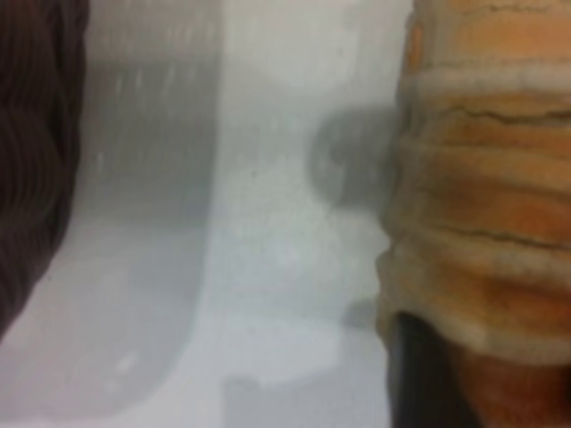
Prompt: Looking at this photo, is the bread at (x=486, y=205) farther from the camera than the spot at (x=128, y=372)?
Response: no

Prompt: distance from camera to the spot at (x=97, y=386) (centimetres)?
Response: ~14.5 cm

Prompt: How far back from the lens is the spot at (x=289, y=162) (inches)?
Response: ~5.5 in

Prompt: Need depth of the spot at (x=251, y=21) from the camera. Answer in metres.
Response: ~0.138 m

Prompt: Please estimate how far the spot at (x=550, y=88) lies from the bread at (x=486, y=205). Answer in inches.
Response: ~0.8 in

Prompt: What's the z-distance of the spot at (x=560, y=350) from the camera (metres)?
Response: ~0.087 m

